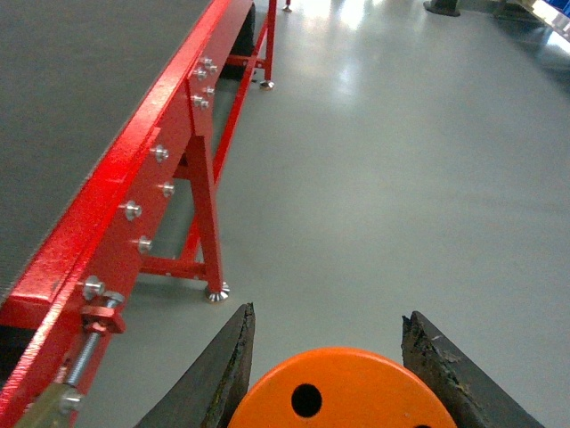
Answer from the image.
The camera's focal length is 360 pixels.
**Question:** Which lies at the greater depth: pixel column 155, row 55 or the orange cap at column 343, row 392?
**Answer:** Pixel column 155, row 55

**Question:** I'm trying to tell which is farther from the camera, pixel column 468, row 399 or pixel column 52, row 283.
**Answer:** Pixel column 52, row 283

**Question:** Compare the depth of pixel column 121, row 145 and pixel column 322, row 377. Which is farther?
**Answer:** Pixel column 121, row 145

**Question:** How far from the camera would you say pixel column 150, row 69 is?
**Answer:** 484 millimetres

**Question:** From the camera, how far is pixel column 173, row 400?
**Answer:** 67 millimetres

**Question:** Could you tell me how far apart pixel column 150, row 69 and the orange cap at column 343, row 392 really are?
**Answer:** 522 millimetres

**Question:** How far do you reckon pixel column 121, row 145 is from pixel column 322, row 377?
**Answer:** 367 millimetres

